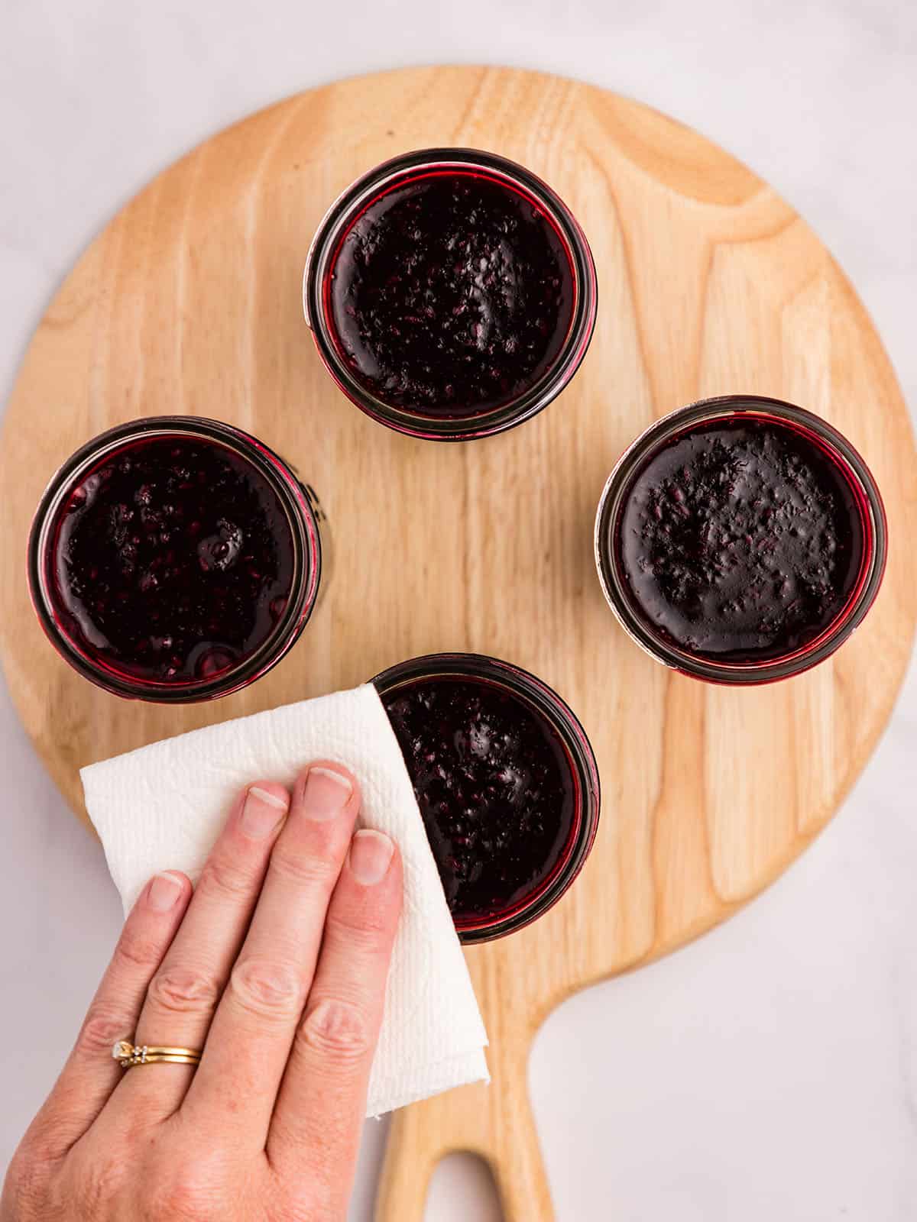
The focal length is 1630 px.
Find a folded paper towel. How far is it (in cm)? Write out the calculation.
Pixel: (275, 747)
Edge pixels: (180, 736), (484, 1036)
Span in the image = sqrt((484 - 180)^2 + (1036 - 736)^2) = 427 px
Actual span: about 9.5 cm
Depth = focal length * actual span / span in the image = 1630 * 9.5 / 427 = 36.3 cm
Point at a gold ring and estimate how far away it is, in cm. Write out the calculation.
Pixel: (152, 1055)
Edge pixels: (111, 1052), (199, 1057)
Span in the image = sqrt((199 - 111)^2 + (1057 - 1052)^2) = 88 px
Actual span: about 1.9 cm
Depth = focal length * actual span / span in the image = 1630 * 1.9 / 88 = 35.2 cm
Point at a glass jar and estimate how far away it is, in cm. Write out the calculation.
Pixel: (450, 295)
Edge pixels: (342, 195), (558, 392)
Span in the image = sqrt((558 - 342)^2 + (392 - 195)^2) = 292 px
Actual span: about 7.0 cm
Depth = focal length * actual span / span in the image = 1630 * 7.0 / 292 = 39.1 cm
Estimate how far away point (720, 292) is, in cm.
40.9
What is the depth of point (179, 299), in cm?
41.3
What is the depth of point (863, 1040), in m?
0.449
